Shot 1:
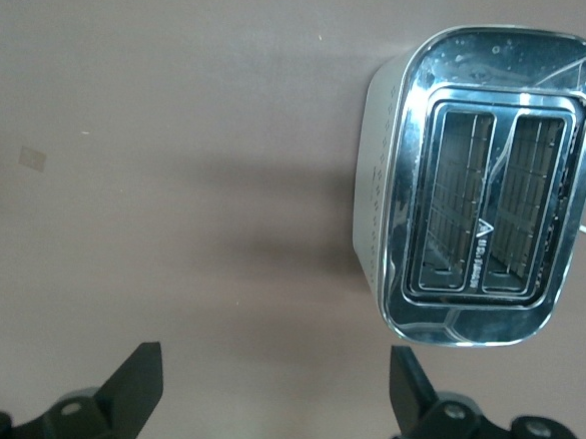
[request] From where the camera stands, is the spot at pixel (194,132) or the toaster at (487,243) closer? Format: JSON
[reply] {"value": "toaster at (487,243)"}
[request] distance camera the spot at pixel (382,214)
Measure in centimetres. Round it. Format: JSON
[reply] {"value_cm": 30}
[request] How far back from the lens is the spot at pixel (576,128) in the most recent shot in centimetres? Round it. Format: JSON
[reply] {"value_cm": 27}
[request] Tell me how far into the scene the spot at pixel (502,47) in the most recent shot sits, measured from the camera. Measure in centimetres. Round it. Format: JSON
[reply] {"value_cm": 26}
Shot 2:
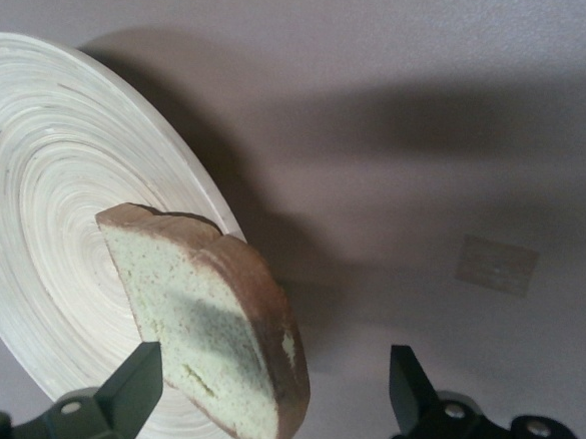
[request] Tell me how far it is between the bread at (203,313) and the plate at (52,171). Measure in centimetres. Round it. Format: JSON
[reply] {"value_cm": 17}
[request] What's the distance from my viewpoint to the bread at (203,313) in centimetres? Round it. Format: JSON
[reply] {"value_cm": 17}
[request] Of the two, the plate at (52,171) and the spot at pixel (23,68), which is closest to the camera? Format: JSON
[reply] {"value": "spot at pixel (23,68)"}
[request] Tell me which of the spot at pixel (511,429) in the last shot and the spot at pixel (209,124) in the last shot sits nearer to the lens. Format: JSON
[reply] {"value": "spot at pixel (511,429) in the last shot"}
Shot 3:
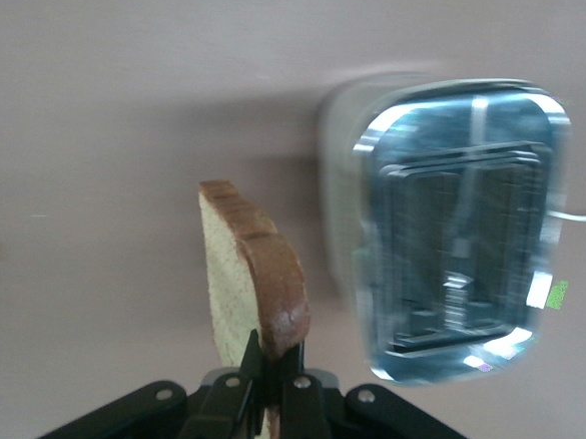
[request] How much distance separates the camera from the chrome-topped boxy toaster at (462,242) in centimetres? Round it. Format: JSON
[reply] {"value_cm": 29}
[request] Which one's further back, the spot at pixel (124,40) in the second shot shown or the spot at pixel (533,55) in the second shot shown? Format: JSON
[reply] {"value": "spot at pixel (124,40) in the second shot shown"}
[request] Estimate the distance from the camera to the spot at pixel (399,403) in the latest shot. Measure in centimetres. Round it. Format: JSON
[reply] {"value_cm": 11}
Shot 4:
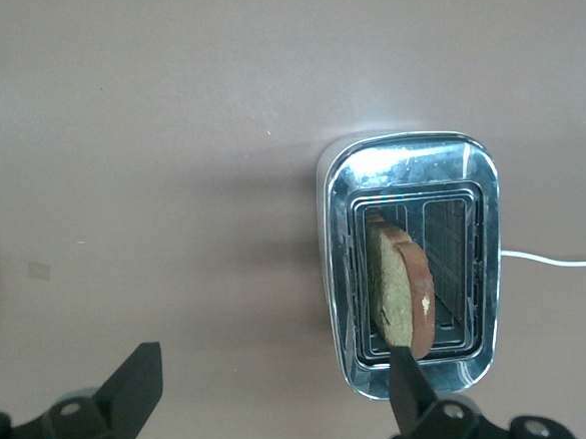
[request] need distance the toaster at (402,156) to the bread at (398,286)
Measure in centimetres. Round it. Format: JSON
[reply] {"value_cm": 11}
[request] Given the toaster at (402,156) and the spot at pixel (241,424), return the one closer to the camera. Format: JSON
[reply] {"value": "toaster at (402,156)"}
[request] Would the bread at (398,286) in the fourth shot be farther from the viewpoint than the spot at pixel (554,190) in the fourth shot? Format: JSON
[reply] {"value": false}
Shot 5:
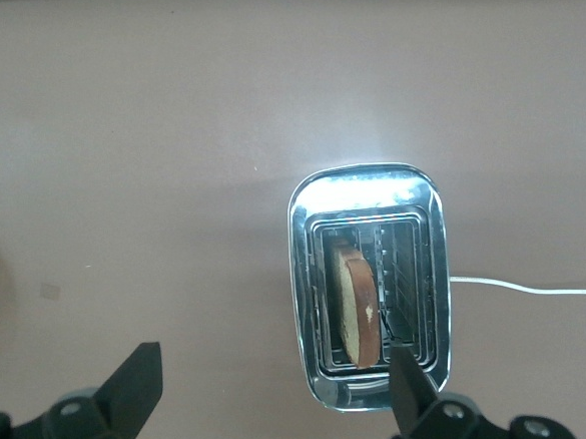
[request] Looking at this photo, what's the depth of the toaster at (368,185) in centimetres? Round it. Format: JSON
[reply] {"value_cm": 37}
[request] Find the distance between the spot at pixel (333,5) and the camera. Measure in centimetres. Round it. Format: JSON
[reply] {"value_cm": 53}
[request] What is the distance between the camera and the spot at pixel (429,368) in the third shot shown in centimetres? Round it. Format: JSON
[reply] {"value_cm": 33}
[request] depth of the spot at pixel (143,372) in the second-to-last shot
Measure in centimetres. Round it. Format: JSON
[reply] {"value_cm": 14}
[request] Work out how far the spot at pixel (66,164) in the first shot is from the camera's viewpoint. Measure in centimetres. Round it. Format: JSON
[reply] {"value_cm": 47}
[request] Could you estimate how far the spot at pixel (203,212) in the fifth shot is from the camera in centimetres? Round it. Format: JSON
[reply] {"value_cm": 57}
